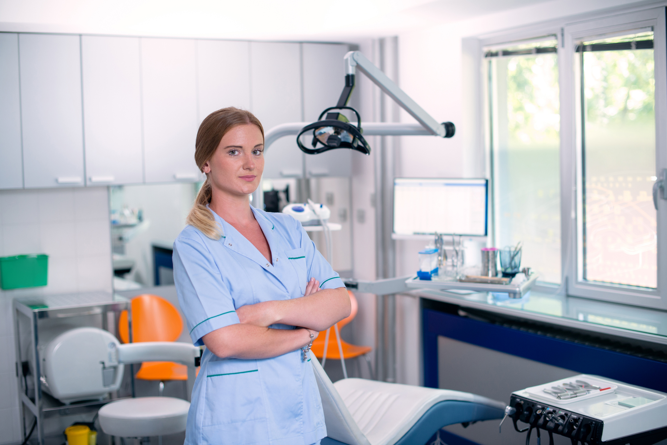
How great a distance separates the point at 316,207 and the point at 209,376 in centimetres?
125

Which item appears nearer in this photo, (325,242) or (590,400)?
(590,400)

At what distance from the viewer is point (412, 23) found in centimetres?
350

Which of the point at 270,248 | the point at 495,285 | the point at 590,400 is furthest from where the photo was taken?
the point at 495,285

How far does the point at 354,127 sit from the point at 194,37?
72.8 inches

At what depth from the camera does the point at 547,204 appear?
334 centimetres

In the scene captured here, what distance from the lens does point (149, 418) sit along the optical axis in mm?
2506

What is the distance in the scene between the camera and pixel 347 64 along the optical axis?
2.27m

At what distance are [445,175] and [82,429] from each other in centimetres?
245

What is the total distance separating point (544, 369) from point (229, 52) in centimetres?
251

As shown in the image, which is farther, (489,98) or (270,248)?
(489,98)

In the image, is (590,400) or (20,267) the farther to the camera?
(20,267)

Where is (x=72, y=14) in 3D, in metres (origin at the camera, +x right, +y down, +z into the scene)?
(-1.38, -1.10, 3.18)

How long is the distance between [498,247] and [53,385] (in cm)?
256

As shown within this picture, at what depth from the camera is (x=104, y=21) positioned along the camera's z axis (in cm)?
326

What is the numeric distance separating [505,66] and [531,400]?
85.6 inches

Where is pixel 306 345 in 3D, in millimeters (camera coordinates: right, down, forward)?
(-73, 335, 1640)

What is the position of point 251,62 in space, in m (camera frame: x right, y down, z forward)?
(-0.51, -0.99, 3.73)

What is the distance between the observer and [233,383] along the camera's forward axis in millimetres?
1503

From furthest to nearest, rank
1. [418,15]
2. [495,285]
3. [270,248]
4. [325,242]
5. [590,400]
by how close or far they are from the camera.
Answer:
[325,242] > [418,15] > [495,285] > [590,400] > [270,248]

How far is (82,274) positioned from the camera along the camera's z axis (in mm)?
3699

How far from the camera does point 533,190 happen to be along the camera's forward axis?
342 centimetres

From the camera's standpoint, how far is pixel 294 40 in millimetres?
3826
